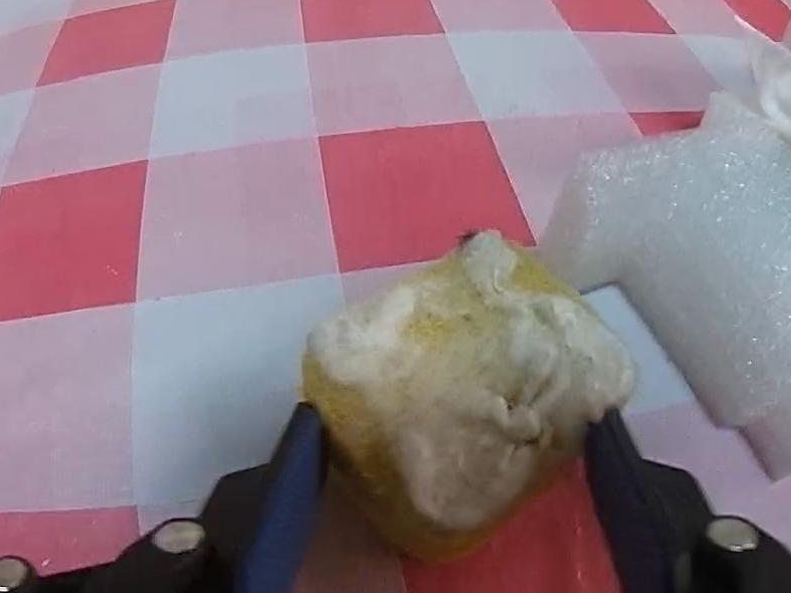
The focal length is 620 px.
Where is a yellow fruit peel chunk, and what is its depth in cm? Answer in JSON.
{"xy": [468, 389], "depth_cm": 10.8}
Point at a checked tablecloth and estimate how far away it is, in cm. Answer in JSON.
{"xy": [57, 225], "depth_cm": 16.3}
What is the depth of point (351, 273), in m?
0.165
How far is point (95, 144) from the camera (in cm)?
18.5
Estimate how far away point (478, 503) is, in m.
0.105
